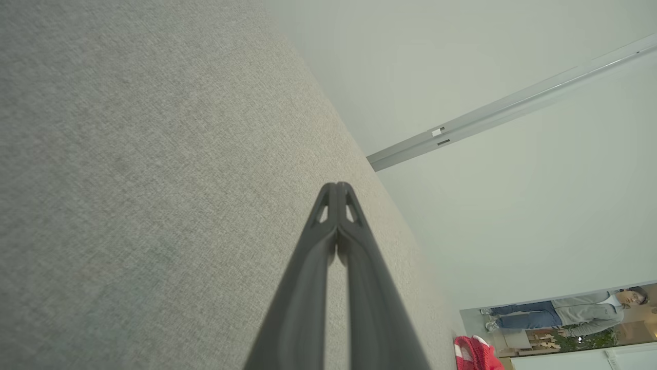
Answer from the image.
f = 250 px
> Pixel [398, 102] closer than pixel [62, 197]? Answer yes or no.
no
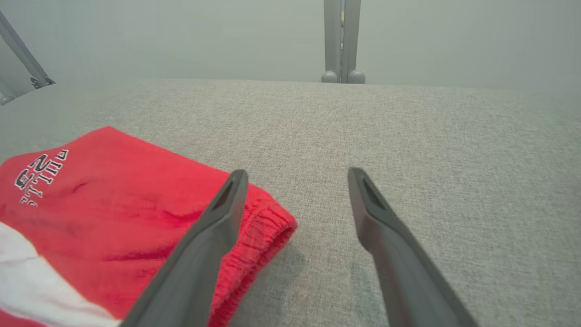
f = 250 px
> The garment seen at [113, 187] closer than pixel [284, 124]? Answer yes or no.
yes
